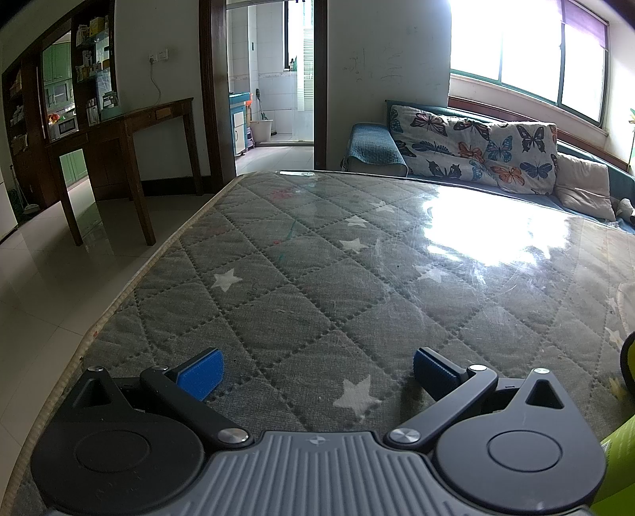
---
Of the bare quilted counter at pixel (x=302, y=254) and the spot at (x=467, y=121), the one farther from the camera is the spot at (x=467, y=121).
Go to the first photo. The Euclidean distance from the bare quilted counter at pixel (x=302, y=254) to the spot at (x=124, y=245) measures 103.7 centimetres.
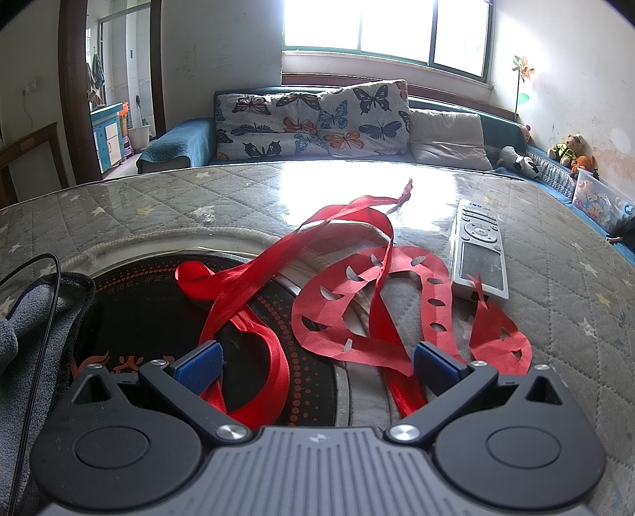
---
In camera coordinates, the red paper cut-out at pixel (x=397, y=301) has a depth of 19.4 centimetres.
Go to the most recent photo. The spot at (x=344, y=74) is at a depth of 134.7 centimetres.
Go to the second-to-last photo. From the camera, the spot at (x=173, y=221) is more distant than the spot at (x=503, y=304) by 80.9 centimetres.
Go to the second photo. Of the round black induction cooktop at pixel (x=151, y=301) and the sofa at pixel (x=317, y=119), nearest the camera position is the round black induction cooktop.
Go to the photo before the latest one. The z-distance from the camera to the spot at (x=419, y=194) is 34.7 centimetres.
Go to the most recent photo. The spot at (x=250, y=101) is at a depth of 96.9 centimetres.
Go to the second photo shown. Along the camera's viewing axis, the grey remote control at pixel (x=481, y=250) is 22.1 centimetres out.
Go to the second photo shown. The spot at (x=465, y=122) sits 113.3 centimetres from the camera.
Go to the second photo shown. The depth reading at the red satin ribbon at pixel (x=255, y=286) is 18.2 centimetres.
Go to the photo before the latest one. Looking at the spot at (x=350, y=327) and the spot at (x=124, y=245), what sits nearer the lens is the spot at (x=350, y=327).
